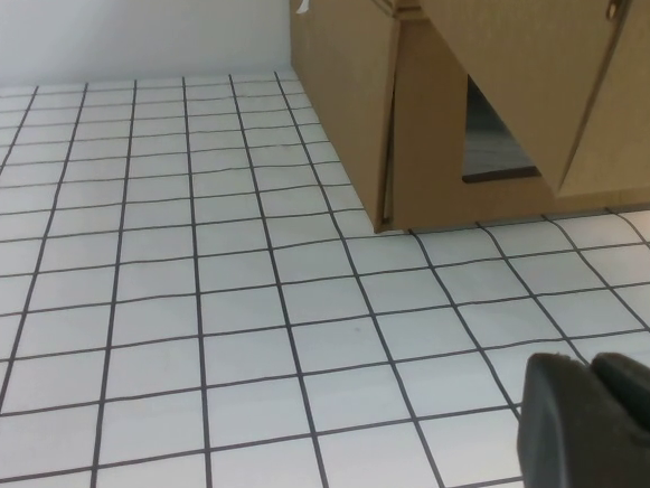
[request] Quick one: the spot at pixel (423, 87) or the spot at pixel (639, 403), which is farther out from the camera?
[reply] Farther: the spot at pixel (423, 87)
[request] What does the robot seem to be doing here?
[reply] Possibly approaching or exploring a model scene
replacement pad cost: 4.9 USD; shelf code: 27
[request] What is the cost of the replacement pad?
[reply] 4.9 USD
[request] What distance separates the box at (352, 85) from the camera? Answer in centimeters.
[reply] It's about 48.2 cm away.
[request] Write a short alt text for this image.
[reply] A brown cardboard structure stands on a white surface marked with a black grid, with a dark gripper part in the lower right corner.
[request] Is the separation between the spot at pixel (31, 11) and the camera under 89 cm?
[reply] Yes
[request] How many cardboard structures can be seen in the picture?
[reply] There is one cardboard structure.
